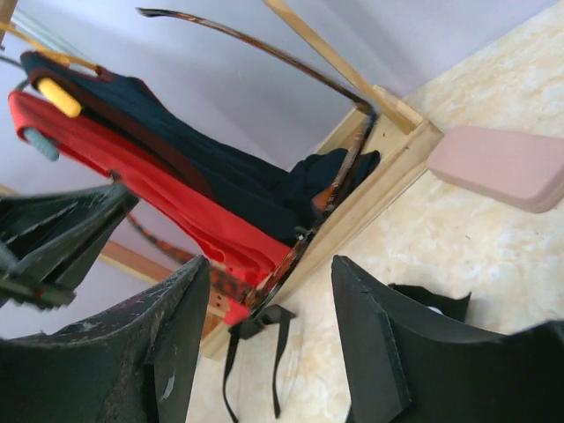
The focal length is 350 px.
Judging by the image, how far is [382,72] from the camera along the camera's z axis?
62.9 centimetres

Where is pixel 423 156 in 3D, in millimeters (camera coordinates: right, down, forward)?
(195, -80, 473)

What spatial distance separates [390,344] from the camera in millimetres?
75

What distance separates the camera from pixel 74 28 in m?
0.756

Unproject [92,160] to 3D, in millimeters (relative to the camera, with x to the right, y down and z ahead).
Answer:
(-216, -61, 393)

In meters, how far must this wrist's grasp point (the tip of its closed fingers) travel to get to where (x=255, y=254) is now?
0.360

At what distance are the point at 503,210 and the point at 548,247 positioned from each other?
2.54 inches

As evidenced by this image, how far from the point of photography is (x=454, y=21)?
52.0cm

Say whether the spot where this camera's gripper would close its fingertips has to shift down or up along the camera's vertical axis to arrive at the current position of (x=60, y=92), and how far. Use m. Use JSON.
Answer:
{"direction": "up", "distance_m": 0.140}

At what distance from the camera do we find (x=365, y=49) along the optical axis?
0.605 m

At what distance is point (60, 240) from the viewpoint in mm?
214

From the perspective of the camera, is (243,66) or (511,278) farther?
(243,66)

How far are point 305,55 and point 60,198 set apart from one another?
53.7 centimetres

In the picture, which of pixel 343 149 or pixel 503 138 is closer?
pixel 503 138

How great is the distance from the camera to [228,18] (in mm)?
627

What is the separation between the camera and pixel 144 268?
0.677 m

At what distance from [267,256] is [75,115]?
0.986 ft

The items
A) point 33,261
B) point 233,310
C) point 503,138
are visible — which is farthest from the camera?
point 233,310

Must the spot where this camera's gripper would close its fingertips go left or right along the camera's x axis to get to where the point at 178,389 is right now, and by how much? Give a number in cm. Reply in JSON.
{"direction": "left", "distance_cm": 2.6}

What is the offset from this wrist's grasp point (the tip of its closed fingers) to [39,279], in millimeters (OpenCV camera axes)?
(-147, 20, 63)

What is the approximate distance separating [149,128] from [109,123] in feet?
0.144

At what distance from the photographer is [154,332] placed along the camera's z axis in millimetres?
80

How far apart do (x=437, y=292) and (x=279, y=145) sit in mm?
594

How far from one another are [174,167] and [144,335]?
1.255ft

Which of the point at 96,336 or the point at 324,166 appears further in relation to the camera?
the point at 324,166

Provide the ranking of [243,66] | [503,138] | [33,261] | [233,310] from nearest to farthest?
[33,261], [503,138], [233,310], [243,66]

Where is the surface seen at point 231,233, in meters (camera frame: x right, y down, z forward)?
(-0.069, 0.027, 0.476)
